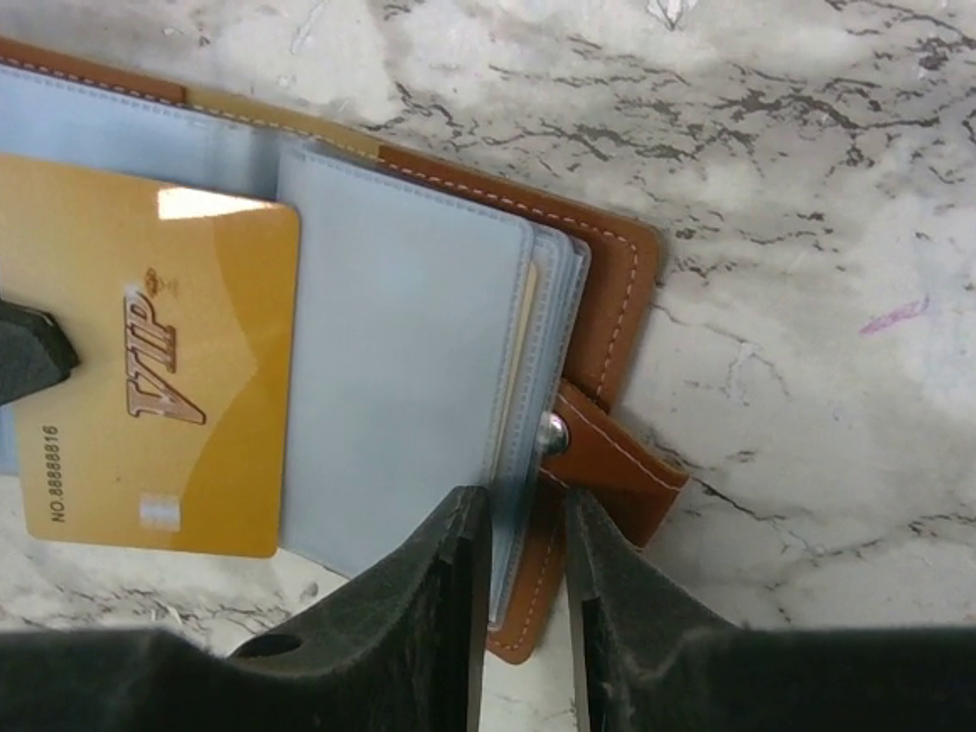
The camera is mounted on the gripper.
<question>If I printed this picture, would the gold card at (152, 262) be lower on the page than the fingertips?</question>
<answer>No.</answer>
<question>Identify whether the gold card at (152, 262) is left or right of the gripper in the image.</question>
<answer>To line up with the gold card at (152, 262), the gripper must shift left.</answer>
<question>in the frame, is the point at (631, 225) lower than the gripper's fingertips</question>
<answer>No.</answer>
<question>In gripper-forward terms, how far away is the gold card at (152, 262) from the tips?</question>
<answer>Moving straight along its axis, the tool tip reaches the level of the gold card at (152, 262) after 3.2cm.</answer>
